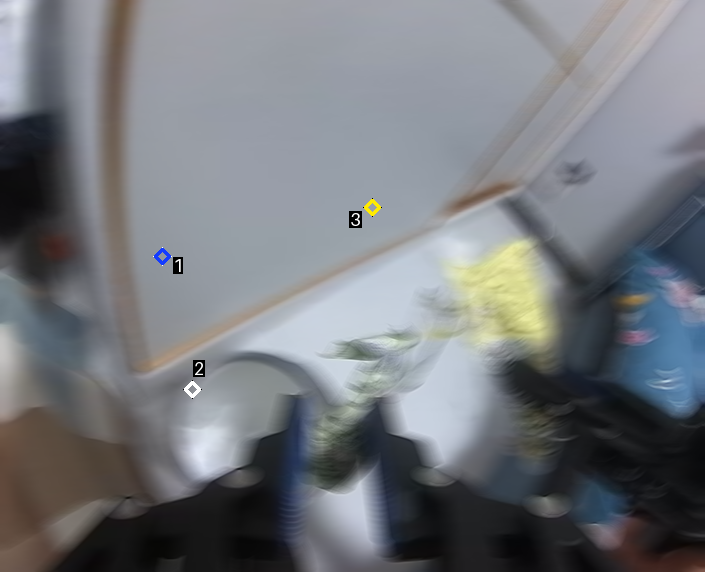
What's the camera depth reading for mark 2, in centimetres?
I'd estimate 38.3 centimetres.
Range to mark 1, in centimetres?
I'd say 30.5 centimetres.
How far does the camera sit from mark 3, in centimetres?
57.4 centimetres, roughly.
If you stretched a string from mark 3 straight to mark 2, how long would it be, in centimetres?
roughly 37.6 centimetres
